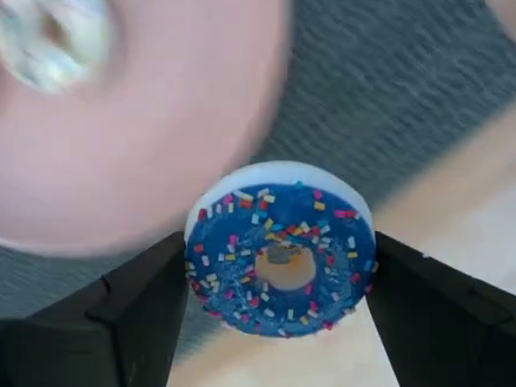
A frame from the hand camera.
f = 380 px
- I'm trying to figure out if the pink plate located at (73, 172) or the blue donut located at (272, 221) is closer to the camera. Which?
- the blue donut
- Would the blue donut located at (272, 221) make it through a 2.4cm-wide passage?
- no
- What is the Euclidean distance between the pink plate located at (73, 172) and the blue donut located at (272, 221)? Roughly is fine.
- roughly 13cm
